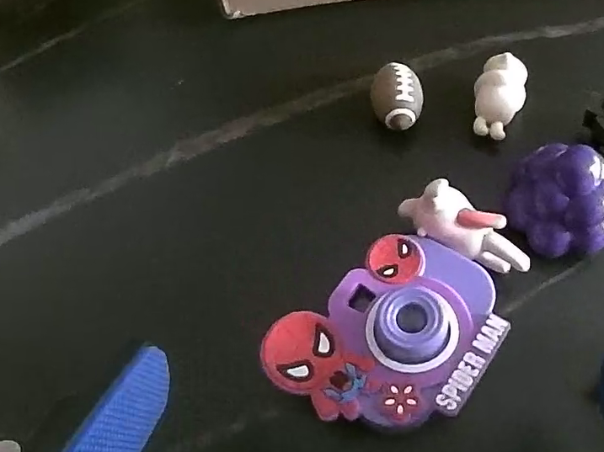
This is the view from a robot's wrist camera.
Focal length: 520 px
To lose sight of the purple toy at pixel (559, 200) as quickly as possible by panning, which way should the camera go, right or left?
A: right B: left

B

To push the purple toy aside, should the gripper travel along the right or left part of the frame?
A: right B: left

A

